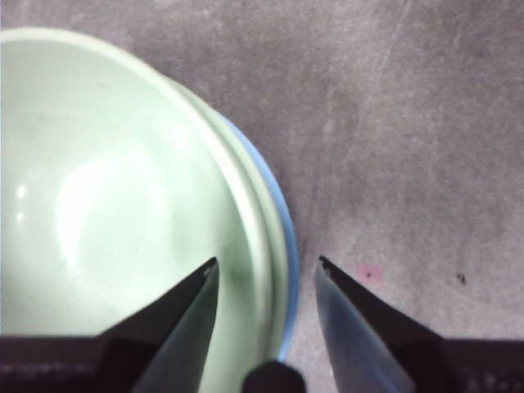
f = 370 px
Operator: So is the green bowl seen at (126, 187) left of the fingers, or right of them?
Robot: left
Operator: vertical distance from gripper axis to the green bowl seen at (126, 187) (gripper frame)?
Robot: 1.8 cm up
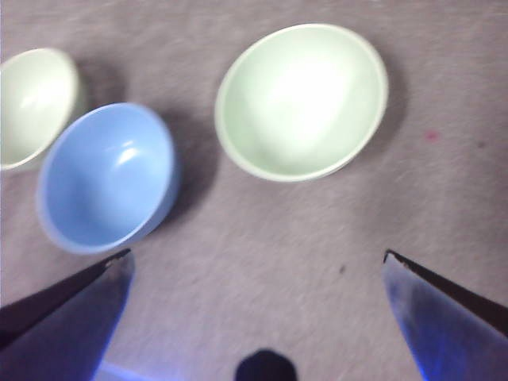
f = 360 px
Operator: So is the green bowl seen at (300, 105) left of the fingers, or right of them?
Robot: right
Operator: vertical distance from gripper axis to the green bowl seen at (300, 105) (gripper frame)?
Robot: 2.4 cm up
